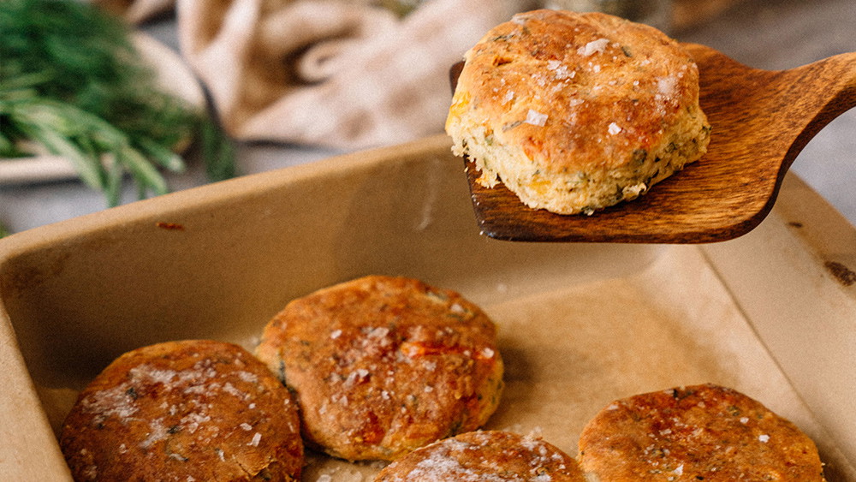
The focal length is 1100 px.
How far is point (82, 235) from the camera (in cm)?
34.5
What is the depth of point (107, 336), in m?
0.37
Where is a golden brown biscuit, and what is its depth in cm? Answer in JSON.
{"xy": [577, 110], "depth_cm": 29.1}
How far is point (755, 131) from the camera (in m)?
0.31
